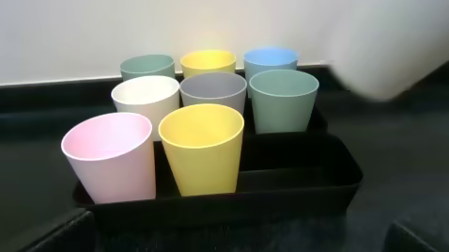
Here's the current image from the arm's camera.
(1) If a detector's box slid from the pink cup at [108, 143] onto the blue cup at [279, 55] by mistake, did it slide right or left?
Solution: right
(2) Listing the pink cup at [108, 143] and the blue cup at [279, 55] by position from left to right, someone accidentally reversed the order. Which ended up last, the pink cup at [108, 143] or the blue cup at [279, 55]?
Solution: the pink cup
